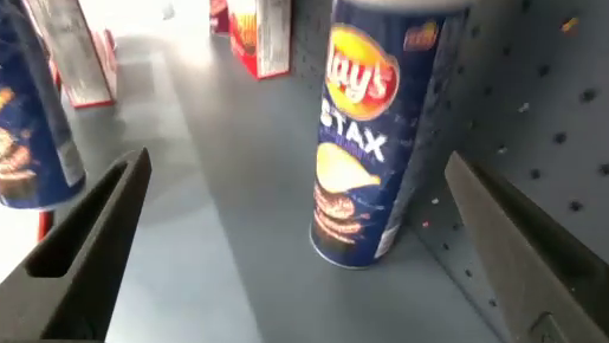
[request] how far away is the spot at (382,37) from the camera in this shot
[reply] 18.0 centimeters
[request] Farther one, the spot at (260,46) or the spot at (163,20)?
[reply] the spot at (163,20)
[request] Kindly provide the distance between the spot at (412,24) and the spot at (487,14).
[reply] 7.0 centimeters
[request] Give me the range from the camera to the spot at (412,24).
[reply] 17.4 centimeters
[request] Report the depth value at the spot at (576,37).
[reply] 18.2 centimeters
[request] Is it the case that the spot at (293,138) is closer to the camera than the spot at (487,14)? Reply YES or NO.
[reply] NO
